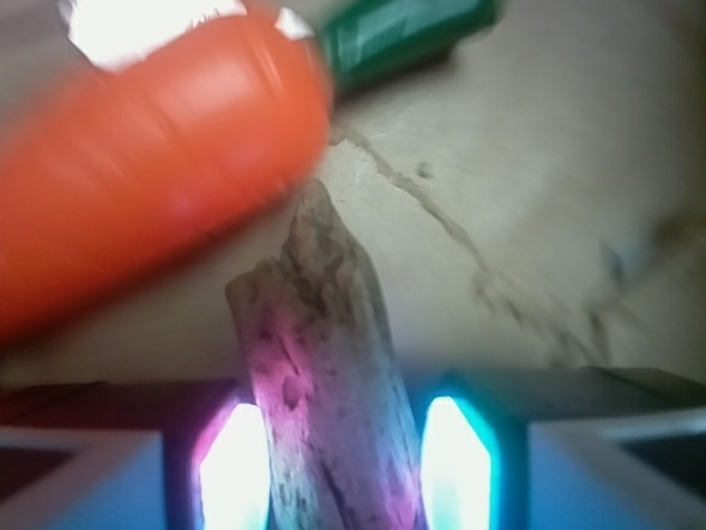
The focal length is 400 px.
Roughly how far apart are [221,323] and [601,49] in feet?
0.313

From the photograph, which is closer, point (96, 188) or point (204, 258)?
point (96, 188)

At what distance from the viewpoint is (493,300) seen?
81 mm

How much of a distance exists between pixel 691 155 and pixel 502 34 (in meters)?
0.050

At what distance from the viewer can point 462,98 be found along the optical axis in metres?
0.077

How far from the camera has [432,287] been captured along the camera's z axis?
0.080m

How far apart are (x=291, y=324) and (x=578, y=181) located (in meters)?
0.064

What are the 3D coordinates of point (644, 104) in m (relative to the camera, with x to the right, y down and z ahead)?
(0.062, -0.034, 0.082)

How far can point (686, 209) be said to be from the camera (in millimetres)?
85

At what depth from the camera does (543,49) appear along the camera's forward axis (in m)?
0.078

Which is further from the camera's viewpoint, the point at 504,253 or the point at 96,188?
the point at 504,253

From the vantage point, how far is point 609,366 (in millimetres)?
84

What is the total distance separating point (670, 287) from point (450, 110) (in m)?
0.062

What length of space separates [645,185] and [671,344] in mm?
36

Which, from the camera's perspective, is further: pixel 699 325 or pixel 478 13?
pixel 699 325

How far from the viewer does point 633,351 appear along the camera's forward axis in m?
0.085

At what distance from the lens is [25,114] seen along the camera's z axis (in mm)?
64

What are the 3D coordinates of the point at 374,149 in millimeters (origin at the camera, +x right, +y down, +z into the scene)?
(4, -22, 76)

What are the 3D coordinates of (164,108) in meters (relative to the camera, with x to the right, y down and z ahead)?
(-0.025, -0.021, 0.050)

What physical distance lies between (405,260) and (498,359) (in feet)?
0.092

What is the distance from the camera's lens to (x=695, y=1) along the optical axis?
0.080 meters
